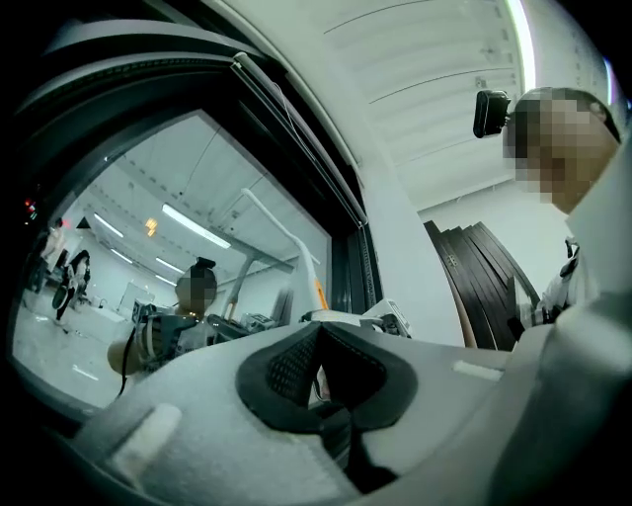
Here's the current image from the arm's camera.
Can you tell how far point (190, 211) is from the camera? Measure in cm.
Roughly 184.0 centimeters.
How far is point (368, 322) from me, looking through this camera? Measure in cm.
Roughly 15.1 centimeters.
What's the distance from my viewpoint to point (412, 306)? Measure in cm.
Roughly 44.1 centimeters.
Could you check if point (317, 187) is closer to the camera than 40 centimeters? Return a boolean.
False
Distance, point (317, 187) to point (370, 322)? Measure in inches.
Roughly 19.7 inches.
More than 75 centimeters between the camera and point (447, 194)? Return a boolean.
True
